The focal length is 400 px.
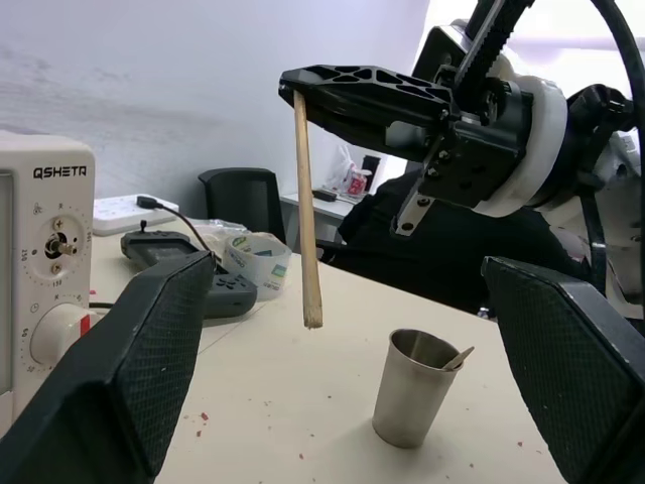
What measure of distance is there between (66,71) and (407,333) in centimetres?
70.3

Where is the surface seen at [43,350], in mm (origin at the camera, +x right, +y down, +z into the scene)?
(-145, 57, 209)

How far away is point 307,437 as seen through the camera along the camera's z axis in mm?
317

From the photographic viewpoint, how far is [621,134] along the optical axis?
0.578 feet

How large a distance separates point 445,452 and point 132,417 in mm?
348

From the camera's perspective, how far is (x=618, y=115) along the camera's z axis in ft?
0.522

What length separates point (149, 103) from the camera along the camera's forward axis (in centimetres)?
83.4

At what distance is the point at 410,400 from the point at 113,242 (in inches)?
19.67

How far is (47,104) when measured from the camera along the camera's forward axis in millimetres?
659

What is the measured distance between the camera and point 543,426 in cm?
7.5

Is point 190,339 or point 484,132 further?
point 484,132

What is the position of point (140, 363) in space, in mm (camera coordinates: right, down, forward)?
(-28, 19, 62)

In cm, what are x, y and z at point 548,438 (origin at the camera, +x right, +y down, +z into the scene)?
(4.3, 3.7, 7.3)

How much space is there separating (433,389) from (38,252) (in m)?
0.283

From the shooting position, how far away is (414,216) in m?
0.199

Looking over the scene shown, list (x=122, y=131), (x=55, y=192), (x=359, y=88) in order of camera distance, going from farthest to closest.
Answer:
(x=122, y=131) > (x=55, y=192) > (x=359, y=88)

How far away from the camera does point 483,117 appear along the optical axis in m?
0.171

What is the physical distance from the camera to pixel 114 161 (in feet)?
2.655

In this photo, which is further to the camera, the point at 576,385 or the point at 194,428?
the point at 194,428

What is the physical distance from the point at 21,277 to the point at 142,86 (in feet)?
2.405

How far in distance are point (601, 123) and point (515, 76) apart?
0.136 feet

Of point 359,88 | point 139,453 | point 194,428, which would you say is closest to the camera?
point 139,453
